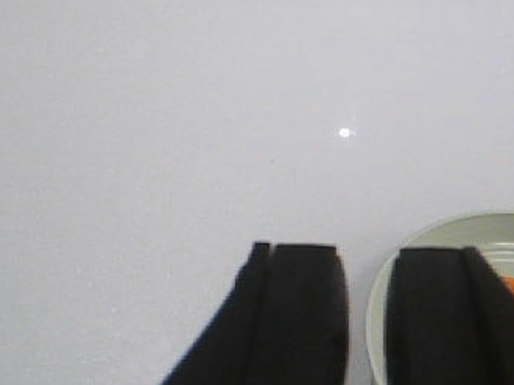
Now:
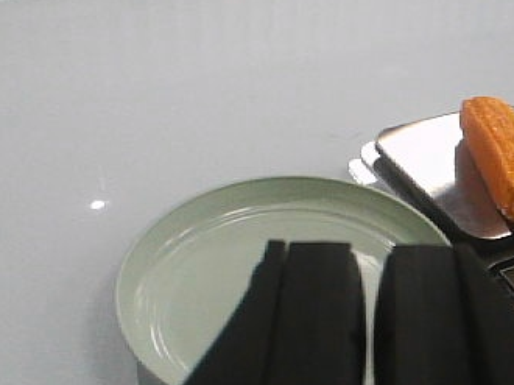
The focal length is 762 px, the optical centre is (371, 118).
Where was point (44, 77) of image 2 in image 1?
[343, 41]
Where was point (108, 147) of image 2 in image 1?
[387, 131]
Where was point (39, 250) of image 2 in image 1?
[305, 224]
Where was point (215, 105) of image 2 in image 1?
[500, 111]
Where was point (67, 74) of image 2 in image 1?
[364, 43]
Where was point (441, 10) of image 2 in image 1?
out of view
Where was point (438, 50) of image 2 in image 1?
out of view
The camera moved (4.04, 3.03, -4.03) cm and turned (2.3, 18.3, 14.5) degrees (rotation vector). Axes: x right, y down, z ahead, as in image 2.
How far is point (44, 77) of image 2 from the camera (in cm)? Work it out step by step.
Same point in image 1: (343, 41)
Lens distortion: small
With the camera's turn undone = (343, 41) rotated by (-2.3, -18.3, -14.5) degrees = (74, 110)
Disparity in y = 110 - 77 = 33 px
Pixels from centre = 110 - 118 = -8 px
Depth = (focal length * move down - pixels from centre * move ahead) / disparity = (762 * 3.03 - (-8) * (-4.03)) / 33 = (2308.86 - 32.24) / 33 = 2276.62 / 33 = 69.0 cm
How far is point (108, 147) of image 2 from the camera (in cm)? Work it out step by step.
Same point in image 1: (387, 131)
Lens distortion: small
With the camera's turn undone = (387, 131) rotated by (-2.3, -18.3, -14.5) degrees = (146, 190)
Disparity in y = 190 - 147 = 43 px
Pixels from centre = 190 - 118 = 72 px
Depth = (focal length * move down - pixels from centre * move ahead) / disparity = (762 * 3.03 - 72 * (-4.03)) / 43 = (2308.86 - (-290.16)) / 43 = 2599.02 / 43 = 60.4 cm
